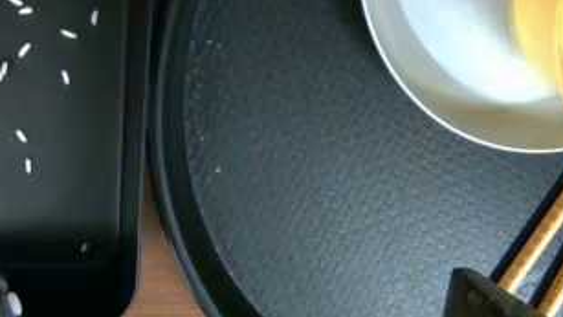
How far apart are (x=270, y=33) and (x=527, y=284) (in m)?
0.19

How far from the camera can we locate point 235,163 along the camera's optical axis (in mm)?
273

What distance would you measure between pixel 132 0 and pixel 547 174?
21.9 cm

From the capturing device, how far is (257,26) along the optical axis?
0.25 meters

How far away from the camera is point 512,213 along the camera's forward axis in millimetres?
313

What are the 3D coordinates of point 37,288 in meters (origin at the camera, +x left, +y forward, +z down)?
(0.108, 0.262, 0.057)

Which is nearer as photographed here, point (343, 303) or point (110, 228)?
point (110, 228)

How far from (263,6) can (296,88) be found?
0.04 meters

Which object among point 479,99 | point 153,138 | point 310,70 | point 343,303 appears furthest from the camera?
point 343,303

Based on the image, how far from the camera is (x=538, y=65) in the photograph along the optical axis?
26.5 centimetres

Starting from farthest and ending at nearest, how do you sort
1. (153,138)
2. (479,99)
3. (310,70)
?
(479,99)
(310,70)
(153,138)

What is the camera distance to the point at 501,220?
31.3cm

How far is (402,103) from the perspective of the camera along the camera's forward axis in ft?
0.92

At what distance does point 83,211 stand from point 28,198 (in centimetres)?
2.5

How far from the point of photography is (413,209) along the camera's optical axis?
30.1cm

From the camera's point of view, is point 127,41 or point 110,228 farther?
point 110,228

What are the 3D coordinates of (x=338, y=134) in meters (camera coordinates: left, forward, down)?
(-0.026, 0.279, -0.012)

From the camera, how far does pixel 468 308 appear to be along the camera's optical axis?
94mm

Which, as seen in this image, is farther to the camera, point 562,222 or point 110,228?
point 562,222

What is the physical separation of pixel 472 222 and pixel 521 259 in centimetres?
3.5

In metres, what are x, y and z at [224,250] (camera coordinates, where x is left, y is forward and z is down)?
(0.027, 0.285, 0.042)

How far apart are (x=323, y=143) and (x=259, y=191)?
3.7 centimetres

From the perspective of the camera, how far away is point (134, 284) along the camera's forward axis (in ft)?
0.80
